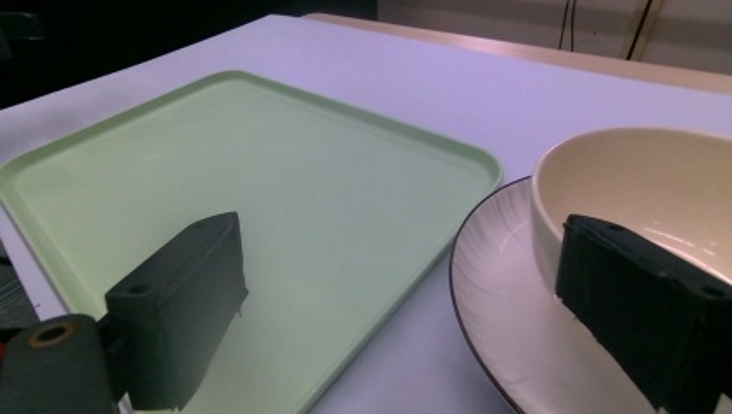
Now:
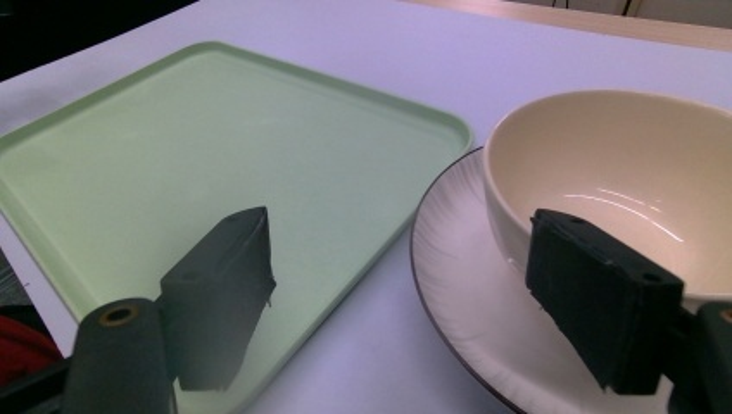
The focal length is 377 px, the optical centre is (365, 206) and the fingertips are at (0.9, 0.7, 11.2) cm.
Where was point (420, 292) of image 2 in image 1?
[462, 325]
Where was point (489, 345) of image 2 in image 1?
[538, 391]
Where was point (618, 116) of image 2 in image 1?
[666, 154]
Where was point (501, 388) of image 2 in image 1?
out of view
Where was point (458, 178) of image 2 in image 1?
[493, 212]
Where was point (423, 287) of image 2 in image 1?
[465, 321]
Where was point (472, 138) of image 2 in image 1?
[501, 176]
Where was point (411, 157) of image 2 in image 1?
[440, 191]
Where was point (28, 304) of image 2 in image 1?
[23, 326]
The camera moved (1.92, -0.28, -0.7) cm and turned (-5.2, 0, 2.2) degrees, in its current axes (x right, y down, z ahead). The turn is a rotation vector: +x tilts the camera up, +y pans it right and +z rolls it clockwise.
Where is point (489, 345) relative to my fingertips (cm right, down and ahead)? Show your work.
Match in image 1: (538, 391)
Lens distortion: small
Without the rotation = (538, 391) rotated by (5.2, 0, -2.2) degrees = (537, 344)
Parallax in x = 537 − 489 = 48 px
Pixels from centre = 537 − 365 = 172 px
Depth = (focal length × move right − pixels from centre × move ahead) ÷ parallax = (377 × 1.92 − 172 × (-0.7)) ÷ 48 = (723.84 − (-120.4)) ÷ 48 = 844.24 ÷ 48 = 17.6 cm
Right of the camera = (x − centre x) × depth ÷ focal length = (489 − 365) × 17.6 ÷ 377 = 5.8 cm
Down from the camera = (y − centre y) × depth ÷ focal length = (345 − 206) × 17.6 ÷ 377 = 6.5 cm
Offset = (right, down, depth) − fingertips = (5.8, 6.5, 17.6) − (0.9, 0.7, 11.2) = (4.9, 5.8, 6.4) cm
Between the fingers? no
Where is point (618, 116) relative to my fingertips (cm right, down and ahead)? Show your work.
Match in image 1: (666, 154)
Lens distortion: small
Without the rotation = (666, 154) rotated by (5.2, 0, -2.2) degrees = (669, 107)
Parallax in x = 669 − 618 = 51 px
Pixels from centre = 669 − 365 = 304 px
Depth = (focal length × move right − pixels from centre × move ahead) ÷ parallax = (377 × 1.92 − 304 × (-0.7)) ÷ 51 = (723.84 − (-212.8)) ÷ 51 = 936.64 ÷ 51 = 18.4 cm
Right of the camera ≈ 12.5 cm
Down from the camera ≈ -4.5 cm
Offset = (right, down, depth) − fingertips = (12.5, -4.5, 18.4) − (0.9, 0.7, 11.2) = (11.6, -5.2, 7.2) cm
Between the fingers? no
